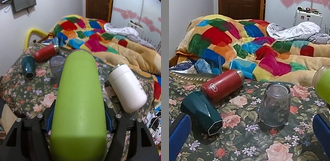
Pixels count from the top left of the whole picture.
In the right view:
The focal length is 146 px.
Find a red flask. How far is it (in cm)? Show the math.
Pixel: (222, 85)
Opposite edges: (218, 75), (230, 94)
Span in pixels = sqrt((230 - 218)^2 + (94 - 75)^2) = 22 px
Actual span: about 5.8 cm
Depth = focal length * actual span / span in pixels = 146 * 5.8 / 22 = 38.5 cm
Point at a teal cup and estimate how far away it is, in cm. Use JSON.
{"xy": [202, 113], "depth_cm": 27.3}
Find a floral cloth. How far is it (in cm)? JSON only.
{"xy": [256, 157], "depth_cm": 25.2}
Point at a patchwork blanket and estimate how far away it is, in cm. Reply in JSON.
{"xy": [251, 48], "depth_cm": 85.8}
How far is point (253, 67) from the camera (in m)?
0.67
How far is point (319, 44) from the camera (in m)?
0.80
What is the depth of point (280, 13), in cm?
202.2
